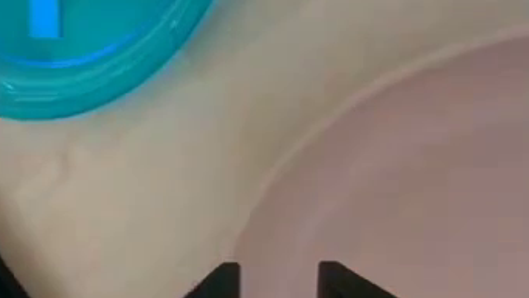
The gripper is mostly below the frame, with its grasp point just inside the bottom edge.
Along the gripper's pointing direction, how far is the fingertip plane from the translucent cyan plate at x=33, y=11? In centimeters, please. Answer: 8.5 cm
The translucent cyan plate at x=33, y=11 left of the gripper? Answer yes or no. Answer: yes
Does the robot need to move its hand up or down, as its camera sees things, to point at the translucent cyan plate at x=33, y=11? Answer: up
